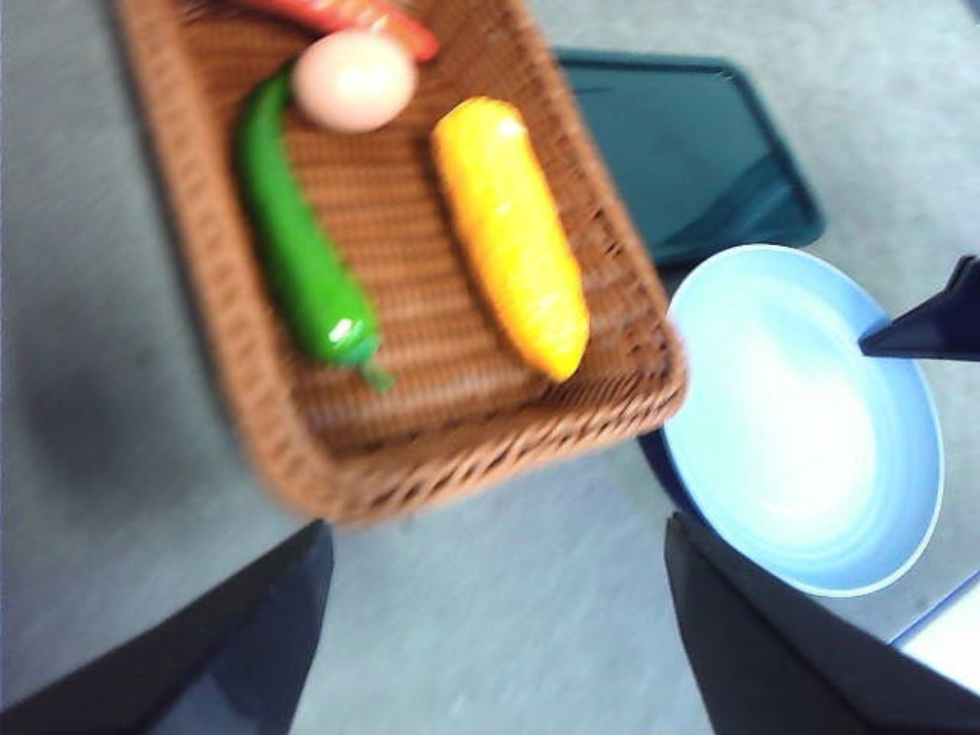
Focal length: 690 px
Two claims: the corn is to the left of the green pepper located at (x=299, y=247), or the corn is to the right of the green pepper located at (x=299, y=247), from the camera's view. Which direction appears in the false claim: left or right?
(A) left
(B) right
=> A
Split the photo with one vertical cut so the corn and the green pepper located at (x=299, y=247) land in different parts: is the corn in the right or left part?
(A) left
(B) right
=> B
